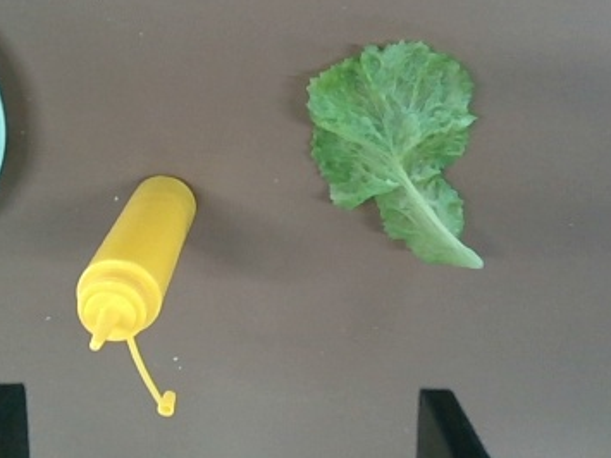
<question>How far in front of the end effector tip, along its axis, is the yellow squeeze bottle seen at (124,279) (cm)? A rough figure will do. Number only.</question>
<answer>19</answer>
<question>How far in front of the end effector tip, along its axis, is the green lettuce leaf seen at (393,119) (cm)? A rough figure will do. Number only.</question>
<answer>29</answer>
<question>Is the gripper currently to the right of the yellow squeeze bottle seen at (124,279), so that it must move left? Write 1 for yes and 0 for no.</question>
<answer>1</answer>
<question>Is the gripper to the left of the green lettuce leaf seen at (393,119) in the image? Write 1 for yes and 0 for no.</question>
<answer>1</answer>
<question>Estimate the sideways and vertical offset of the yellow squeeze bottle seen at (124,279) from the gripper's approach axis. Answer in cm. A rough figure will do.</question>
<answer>left by 7, down by 3</answer>
